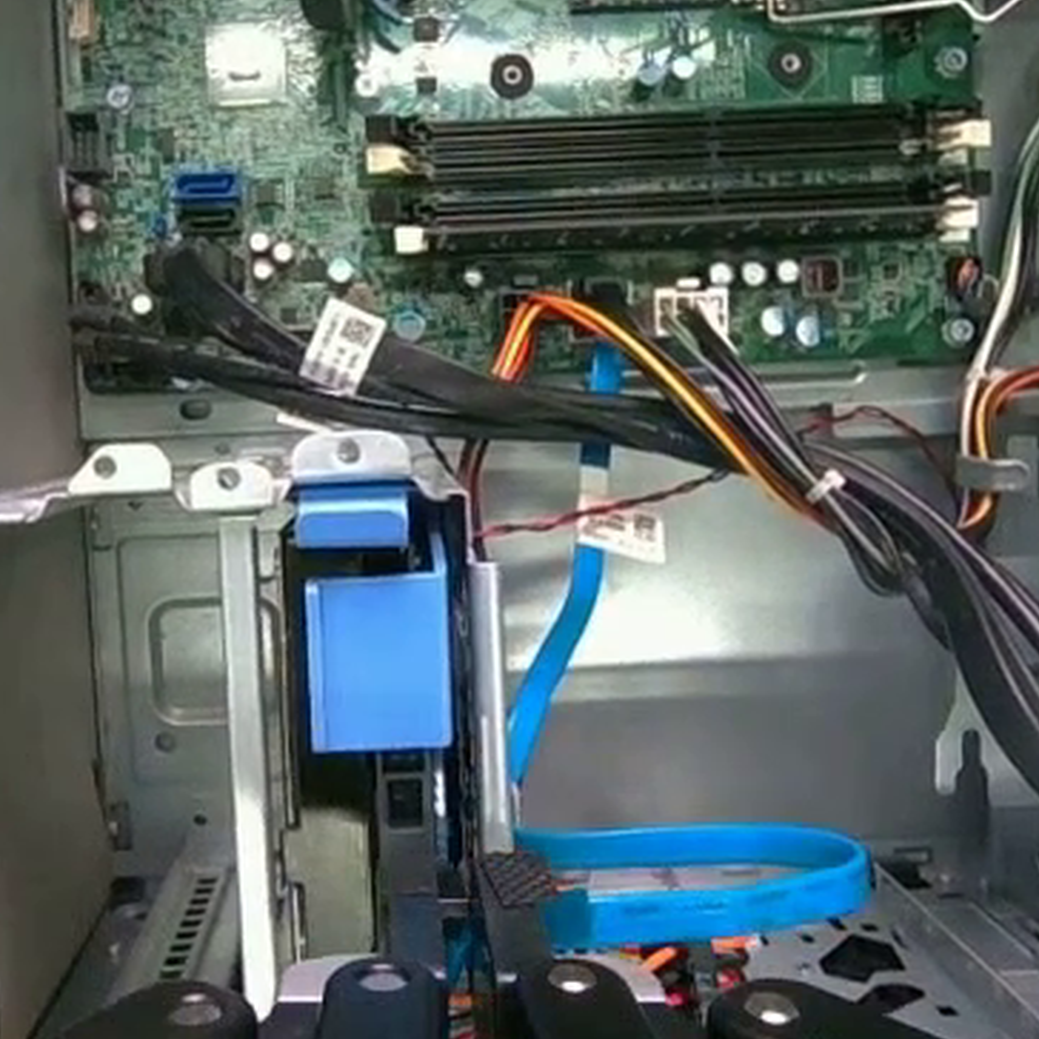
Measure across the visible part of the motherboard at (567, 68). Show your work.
Real span ~ 24.6 cm
Endpoints: (64, 68), (974, 68)
Span in pixels = 974 - 64 = 910 px
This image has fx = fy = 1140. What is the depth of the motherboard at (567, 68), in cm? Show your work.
Distance from the camera = focal length * real span / span in pixels = 1140 * 24.6 / 910 = 30.8 cm
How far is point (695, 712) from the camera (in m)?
0.332
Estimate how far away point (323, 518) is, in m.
0.165
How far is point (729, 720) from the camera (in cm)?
33.2
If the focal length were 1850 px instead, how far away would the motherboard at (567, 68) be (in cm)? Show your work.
Distance from the camera = focal length * real span / span in pixels = 1850 * 24.6 / 910 = 50.0 cm
